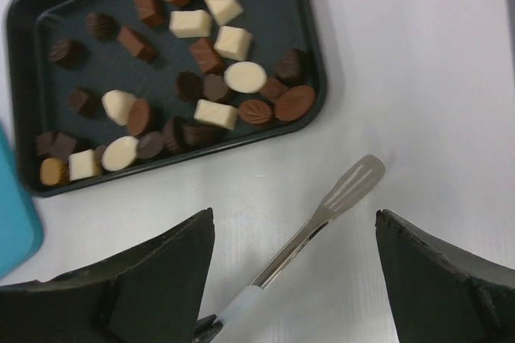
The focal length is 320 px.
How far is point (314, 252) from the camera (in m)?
0.27
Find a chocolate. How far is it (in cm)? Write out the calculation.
Pixel: (293, 106)
Edge pixels: (279, 119), (310, 88)
Size in pixels = √((310 - 279)² + (119 - 88)²) = 44 px
Physical size ≈ 3.7 cm
Depth = focal length · physical size / size in pixels = 320 · 3.7 / 44 = 26.9 cm
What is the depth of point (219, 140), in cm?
30.2
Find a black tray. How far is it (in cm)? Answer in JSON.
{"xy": [42, 20], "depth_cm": 37.8}
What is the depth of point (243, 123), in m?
0.30
